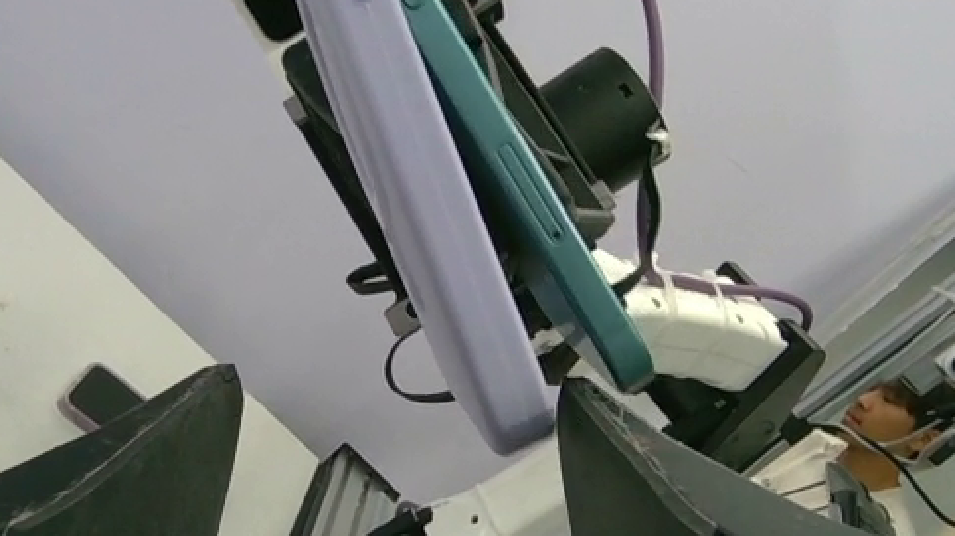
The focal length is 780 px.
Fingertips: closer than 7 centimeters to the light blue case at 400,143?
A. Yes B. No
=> A
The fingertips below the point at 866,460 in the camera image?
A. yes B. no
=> B
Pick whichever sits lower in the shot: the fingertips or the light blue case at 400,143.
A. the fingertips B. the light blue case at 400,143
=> A
